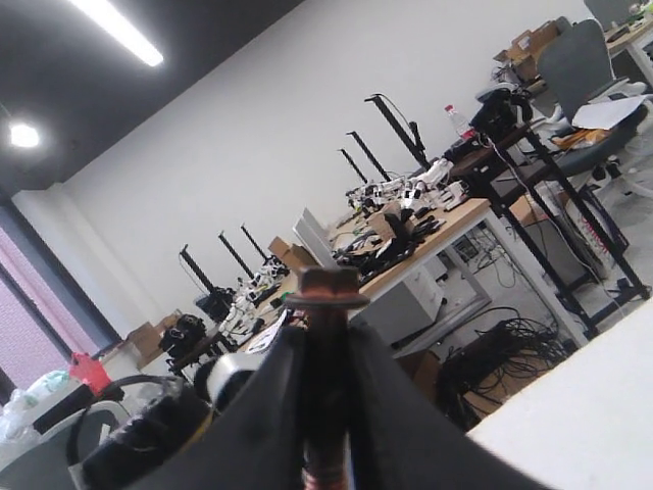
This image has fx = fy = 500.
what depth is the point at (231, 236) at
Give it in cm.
492.5 cm
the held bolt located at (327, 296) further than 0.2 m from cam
no
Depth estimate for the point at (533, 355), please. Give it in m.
1.797 m
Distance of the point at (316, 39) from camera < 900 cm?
yes
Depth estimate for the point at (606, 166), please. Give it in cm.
277.6 cm
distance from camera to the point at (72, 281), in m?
4.650 m
